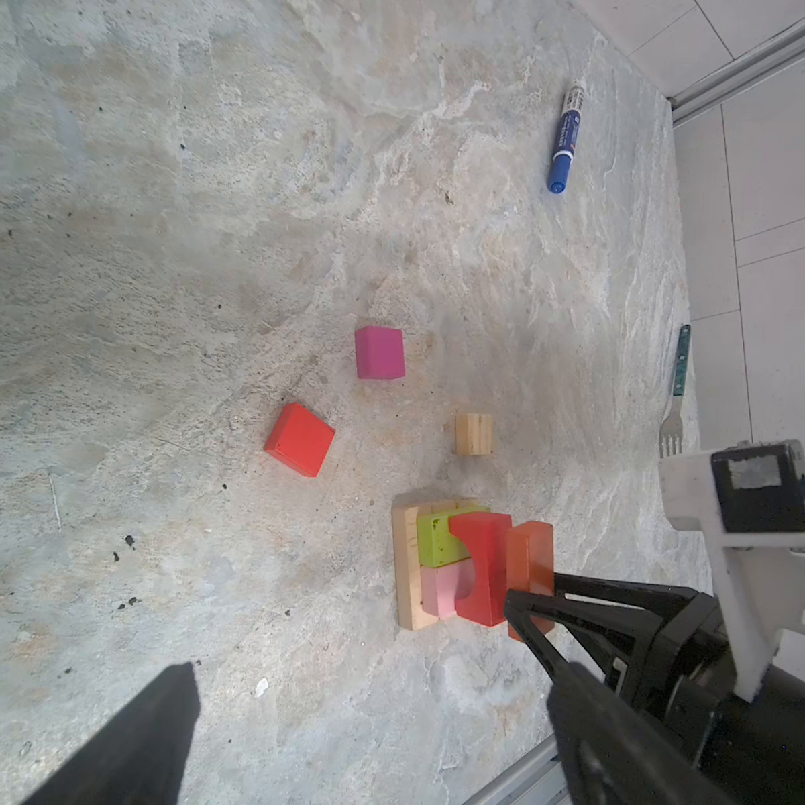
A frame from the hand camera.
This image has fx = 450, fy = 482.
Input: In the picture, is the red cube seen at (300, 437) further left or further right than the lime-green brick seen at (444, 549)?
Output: Left
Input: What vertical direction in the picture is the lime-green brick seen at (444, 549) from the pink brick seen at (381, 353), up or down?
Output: Down
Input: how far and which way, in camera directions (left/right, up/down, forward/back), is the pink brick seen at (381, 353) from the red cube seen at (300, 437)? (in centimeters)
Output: 4.6 centimeters right, 5.0 centimeters up, 3.9 centimeters forward
